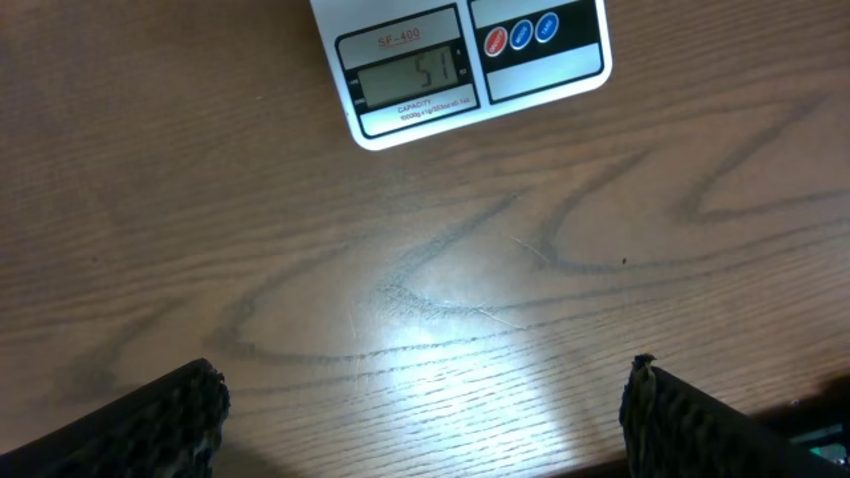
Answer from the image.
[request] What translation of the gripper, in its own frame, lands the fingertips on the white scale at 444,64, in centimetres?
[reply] right by 0.9 / up by 5.5 / forward by 18.1
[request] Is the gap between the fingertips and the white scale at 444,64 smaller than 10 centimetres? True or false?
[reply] False
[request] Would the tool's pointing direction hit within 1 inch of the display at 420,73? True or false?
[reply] False
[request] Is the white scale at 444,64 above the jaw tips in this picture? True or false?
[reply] True
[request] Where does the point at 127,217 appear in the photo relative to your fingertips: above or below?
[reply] Above
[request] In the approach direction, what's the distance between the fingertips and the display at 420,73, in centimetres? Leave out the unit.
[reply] 17.9
